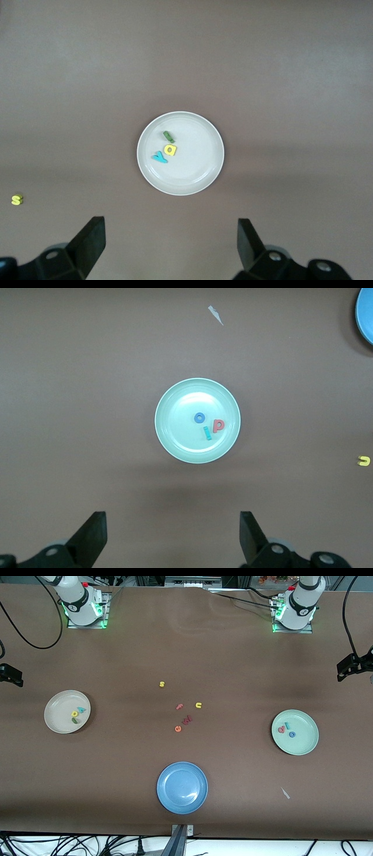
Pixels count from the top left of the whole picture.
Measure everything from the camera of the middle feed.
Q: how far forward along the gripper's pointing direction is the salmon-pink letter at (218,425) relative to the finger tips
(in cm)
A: It's 38.0 centimetres.
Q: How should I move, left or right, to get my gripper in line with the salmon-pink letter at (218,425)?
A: The answer is right.
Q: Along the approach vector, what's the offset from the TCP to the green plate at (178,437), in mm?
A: About 379 millimetres, forward only.
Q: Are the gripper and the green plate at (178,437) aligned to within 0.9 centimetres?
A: no
